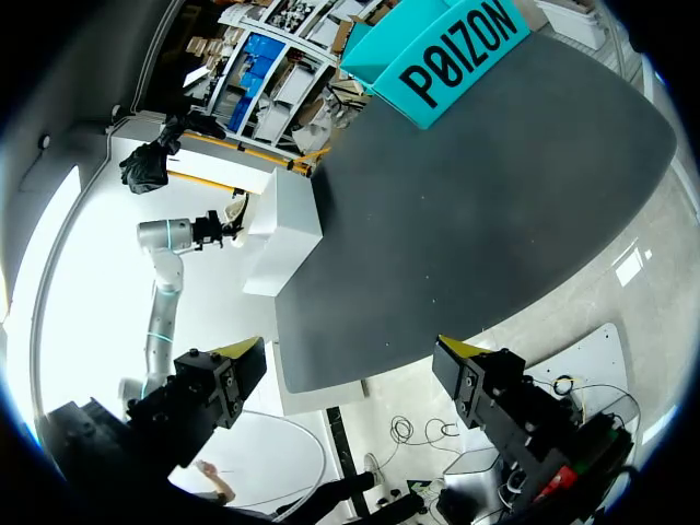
**Question:** Farther one, pixel <244, 202> or pixel <316, 136>?
**Answer:** Pixel <316, 136> sits farther back.

**Question:** Farther one, pixel <454, 327> or pixel <255, 137>?
**Answer:** Pixel <255, 137> sits farther back.

**Question:** Farther one, pixel <448, 193> or pixel <268, 423>?
**Answer:** Pixel <268, 423> sits farther back.

**Question:** Pixel <316, 136> to pixel <448, 193>, how far in m?
**Answer:** 2.499 m or so.

